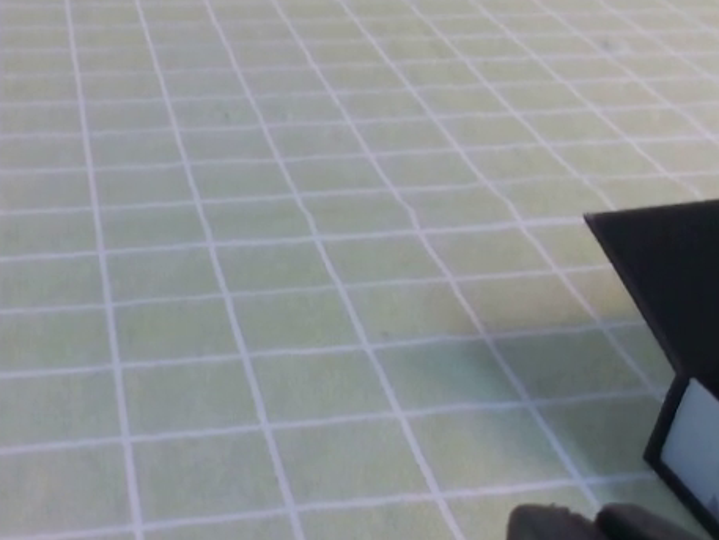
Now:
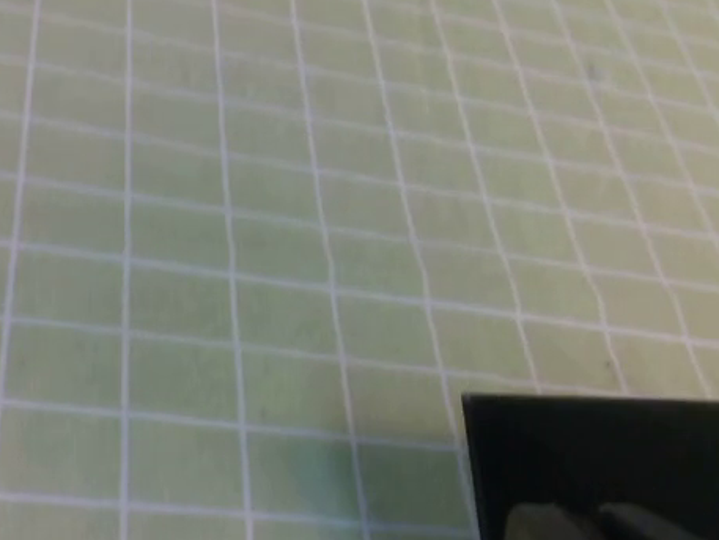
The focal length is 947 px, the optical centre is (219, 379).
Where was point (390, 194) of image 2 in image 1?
[451, 157]
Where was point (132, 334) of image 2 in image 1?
[233, 295]
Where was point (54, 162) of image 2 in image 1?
[123, 192]
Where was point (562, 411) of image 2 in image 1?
[698, 220]
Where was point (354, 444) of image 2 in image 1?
[490, 341]
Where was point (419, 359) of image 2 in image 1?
[530, 267]
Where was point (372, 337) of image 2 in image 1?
[474, 259]
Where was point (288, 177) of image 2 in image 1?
[347, 163]
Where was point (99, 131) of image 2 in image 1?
[159, 165]
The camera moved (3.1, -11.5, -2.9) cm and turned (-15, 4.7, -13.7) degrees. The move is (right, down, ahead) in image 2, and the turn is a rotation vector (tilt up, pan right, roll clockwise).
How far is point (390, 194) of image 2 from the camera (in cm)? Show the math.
Match in image 1: (451, 157)
Lens distortion: small
Corrected for the turn = (451, 157) rotated by (15, -4.7, 13.7) degrees = (468, -59)
Parallax in y = -59 - 194 = -253 px
Pixels from centre = -59 - 379 = -438 px
Depth = (focal length × move down - pixels from centre × move ahead) / parallax = (947 × (-11.5) - (-438) × (-2.9)) / (-253) = (-10890.5 - 1270.2) / (-253) = -12160.7 / (-253) = 48.1 cm
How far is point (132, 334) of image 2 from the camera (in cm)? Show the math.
Match in image 1: (233, 295)
Lens distortion: small
Corrected for the turn = (233, 295) rotated by (15, -4.7, 13.7) degrees = (206, 32)
Parallax in y = 32 - 334 = -302 px
Pixels from centre = 32 - 379 = -347 px
Depth = (focal length × move down - pixels from centre × move ahead) / parallax = (947 × (-11.5) - (-347) × (-2.9)) / (-302) = (-10890.5 - 1006.3) / (-302) = -11896.8 / (-302) = 39.4 cm
